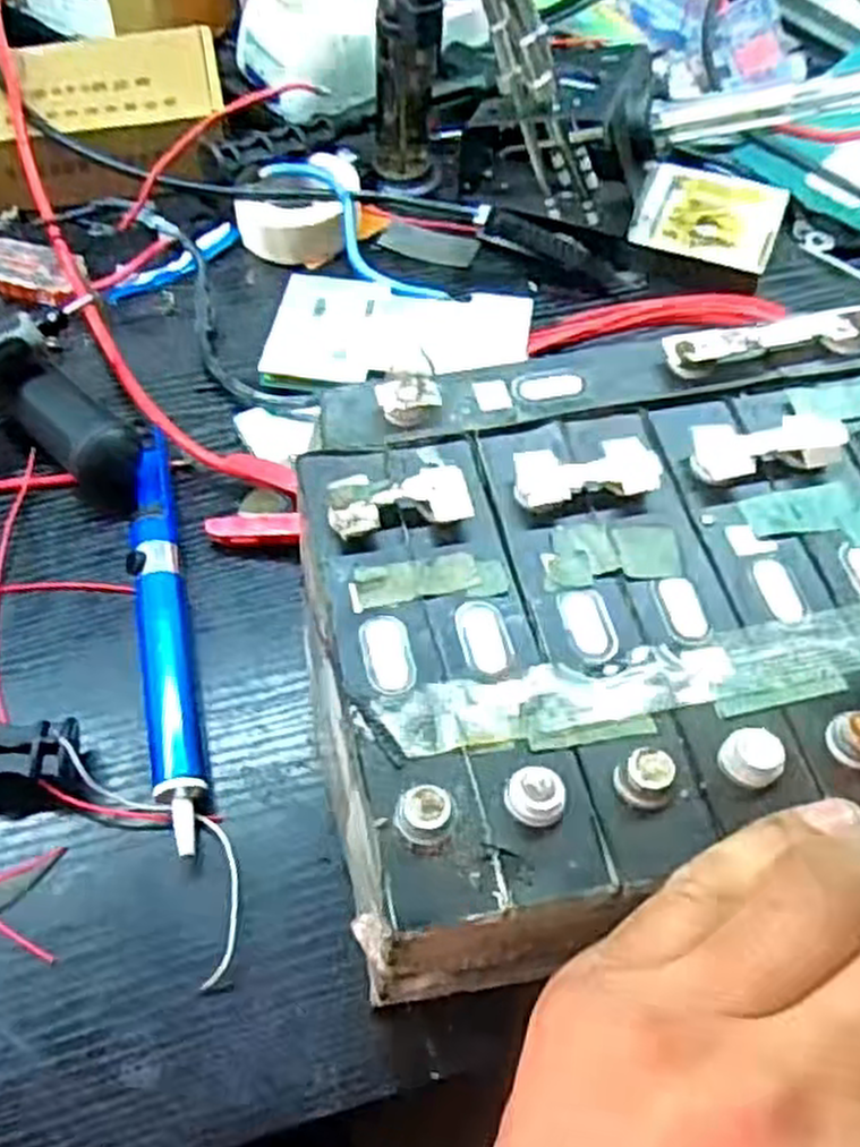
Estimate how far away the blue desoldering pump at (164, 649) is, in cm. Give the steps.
Opposite edges: (143, 444), (188, 858)
True size: about 16.5 cm
Apparent size = sqrt((188 - 143)^2 + (858 - 444)^2) = 416 px
Focal length: about 900 px
Depth = focal length * true size / apparent size = 900 * 16.5 / 416 = 35.7 cm
